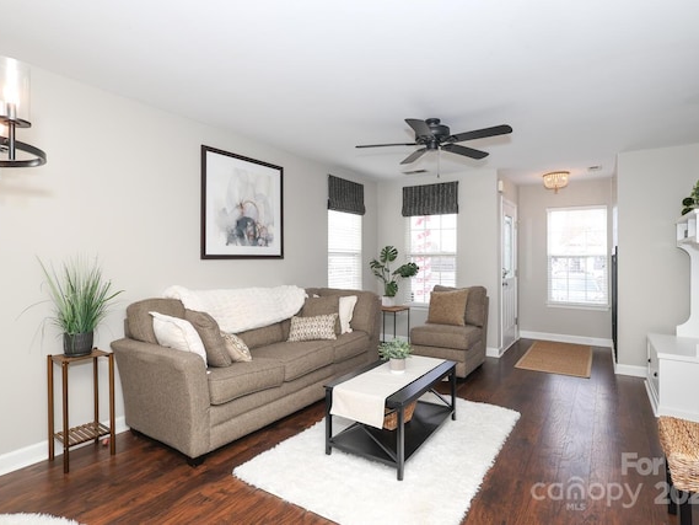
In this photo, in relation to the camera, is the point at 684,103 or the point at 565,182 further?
the point at 565,182

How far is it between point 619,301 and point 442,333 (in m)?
2.11

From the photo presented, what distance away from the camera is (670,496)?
218cm

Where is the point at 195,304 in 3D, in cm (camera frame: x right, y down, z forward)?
(-129, 35, 347)

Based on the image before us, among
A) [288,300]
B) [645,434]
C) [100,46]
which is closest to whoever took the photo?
[100,46]

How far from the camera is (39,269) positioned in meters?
2.78

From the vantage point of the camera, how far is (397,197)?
255 inches

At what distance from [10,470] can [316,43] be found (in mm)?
3249

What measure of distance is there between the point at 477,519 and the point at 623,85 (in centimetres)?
300

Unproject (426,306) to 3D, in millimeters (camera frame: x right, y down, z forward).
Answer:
(1184, 677, 6265)

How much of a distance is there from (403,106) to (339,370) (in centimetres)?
249

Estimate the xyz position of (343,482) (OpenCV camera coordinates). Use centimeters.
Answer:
(-4, 131, 245)

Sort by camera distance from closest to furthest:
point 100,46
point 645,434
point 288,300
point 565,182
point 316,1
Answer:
1. point 316,1
2. point 100,46
3. point 645,434
4. point 288,300
5. point 565,182

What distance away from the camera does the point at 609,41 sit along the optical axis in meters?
2.32

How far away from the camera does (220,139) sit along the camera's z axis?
13.1 feet

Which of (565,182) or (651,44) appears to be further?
(565,182)

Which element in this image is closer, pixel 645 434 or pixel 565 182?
pixel 645 434

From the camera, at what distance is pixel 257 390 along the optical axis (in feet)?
10.0

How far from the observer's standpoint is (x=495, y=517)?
7.02ft

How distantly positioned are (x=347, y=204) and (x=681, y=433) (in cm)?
442

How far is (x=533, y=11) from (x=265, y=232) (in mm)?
3172

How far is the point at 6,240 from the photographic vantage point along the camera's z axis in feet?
8.67

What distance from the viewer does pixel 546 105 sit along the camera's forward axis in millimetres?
3283
